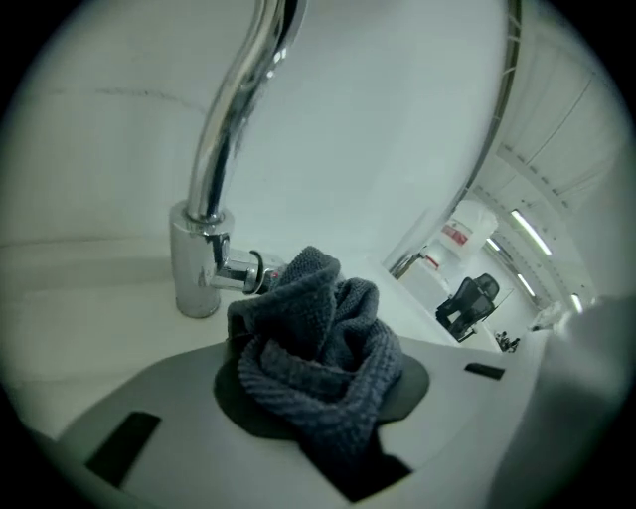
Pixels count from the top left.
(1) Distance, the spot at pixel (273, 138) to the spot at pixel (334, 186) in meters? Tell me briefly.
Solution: Roughly 0.128 metres.
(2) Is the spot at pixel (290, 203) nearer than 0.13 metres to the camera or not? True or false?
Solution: False
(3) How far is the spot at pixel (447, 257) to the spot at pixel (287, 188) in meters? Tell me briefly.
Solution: The distance is about 0.898 metres.
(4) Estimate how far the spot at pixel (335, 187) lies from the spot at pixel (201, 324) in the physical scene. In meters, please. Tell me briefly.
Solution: Straight line: 0.271 metres.
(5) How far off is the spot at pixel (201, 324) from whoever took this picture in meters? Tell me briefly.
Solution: About 0.133 metres.
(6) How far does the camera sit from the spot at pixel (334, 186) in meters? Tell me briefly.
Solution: It's roughly 0.237 metres from the lens.
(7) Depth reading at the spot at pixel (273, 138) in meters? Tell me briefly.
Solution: Approximately 0.133 metres.
